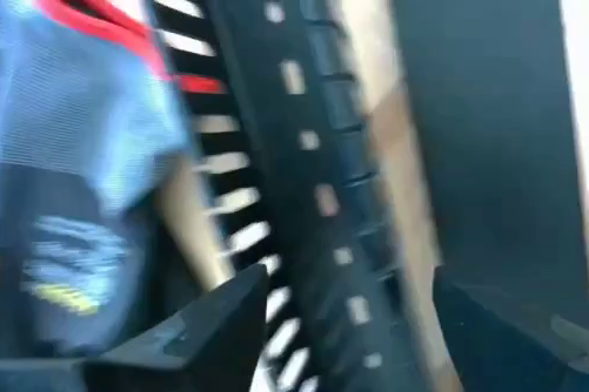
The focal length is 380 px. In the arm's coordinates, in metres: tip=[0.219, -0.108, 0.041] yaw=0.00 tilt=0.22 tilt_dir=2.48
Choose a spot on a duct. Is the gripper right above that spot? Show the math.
Duct: pixel (315, 211)
Going straight down, the gripper lands at: (362, 238)
Offset right in the image ≈ -0.016 m
Offset up in the image ≈ 0.014 m
Image right, in the arm's axes = (cos(yaw), sin(yaw)) = (cos(0.00), sin(0.00)) = (1.000, 0.000)
Image up, in the arm's axes = (-sin(yaw), cos(yaw)) = (0.000, 1.000)
Move = offset right · image right + offset up · image up = -0.016 · (1.000, 0.000) + 0.014 · (0.000, 1.000) = (-0.016, 0.014) m
Target = tip + move = (0.219, -0.108) + (-0.016, 0.014) = (0.203, -0.094) m
Distance to move = √((-0.016)² + 0.014²) = 0.021 m
Lined up (within 0.02 m)? 0.021 ≥ 0.02, so no
